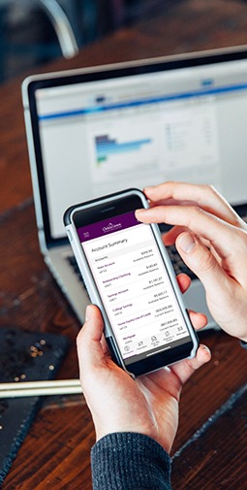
gripper aperture needed for the phone case at column 89, row 275 (centimetres)?
6.9 cm
Please, the length of the smartphone at column 130, row 282 (centimetres)?
14.2 cm
how big is the phone case at column 89, row 275 lengthwise
Measure in centimetres.
14.8 cm
Judging by the image, how wide do you think the smartphone at column 130, row 282 is (centimetres)?
6.8 cm
What's the depth of the smartphone at column 130, row 282 in this frame (centimetres)?
91.5 cm
